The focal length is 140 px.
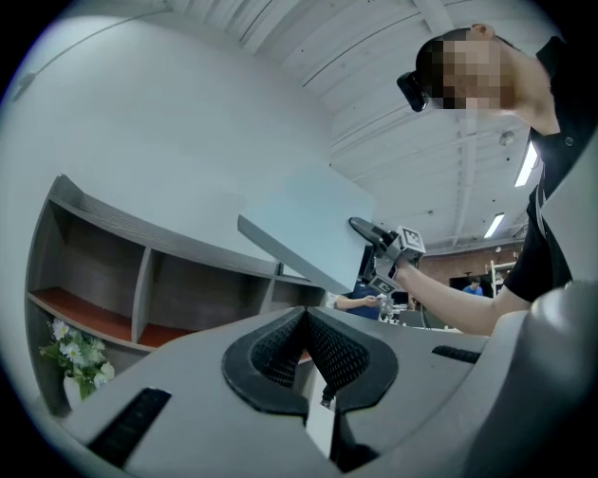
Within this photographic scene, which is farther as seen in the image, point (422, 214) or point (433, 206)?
point (422, 214)

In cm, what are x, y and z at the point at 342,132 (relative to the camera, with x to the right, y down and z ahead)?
(49.3, -122.6, 138.1)

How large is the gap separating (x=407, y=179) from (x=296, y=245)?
246.8 cm

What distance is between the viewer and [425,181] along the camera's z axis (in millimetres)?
1724

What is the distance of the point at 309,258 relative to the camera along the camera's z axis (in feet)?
0.829

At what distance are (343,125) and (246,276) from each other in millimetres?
1750

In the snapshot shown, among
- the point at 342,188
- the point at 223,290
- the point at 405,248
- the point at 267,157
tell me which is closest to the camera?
the point at 405,248

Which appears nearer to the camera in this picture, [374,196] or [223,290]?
[223,290]

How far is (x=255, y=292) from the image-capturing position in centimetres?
43.3

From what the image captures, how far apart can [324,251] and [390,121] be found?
1796 mm

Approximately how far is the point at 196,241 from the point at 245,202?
0.735 ft

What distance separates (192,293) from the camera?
0.354 meters

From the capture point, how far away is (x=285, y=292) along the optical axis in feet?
1.904

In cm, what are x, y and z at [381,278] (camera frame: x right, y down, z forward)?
(17.5, 8.5, 27.6)

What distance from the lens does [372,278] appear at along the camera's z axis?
0.294 metres

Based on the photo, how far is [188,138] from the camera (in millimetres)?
375

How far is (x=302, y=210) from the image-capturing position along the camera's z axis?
11.59 inches

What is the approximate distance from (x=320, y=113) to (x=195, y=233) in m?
1.406

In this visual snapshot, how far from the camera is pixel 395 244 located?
0.276 m

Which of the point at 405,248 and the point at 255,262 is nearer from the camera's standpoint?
the point at 405,248

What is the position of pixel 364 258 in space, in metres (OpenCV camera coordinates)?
(0.160, 0.048, 0.334)

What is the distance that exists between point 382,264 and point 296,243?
0.194 m

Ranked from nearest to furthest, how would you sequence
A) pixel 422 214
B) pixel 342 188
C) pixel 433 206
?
pixel 342 188 → pixel 433 206 → pixel 422 214
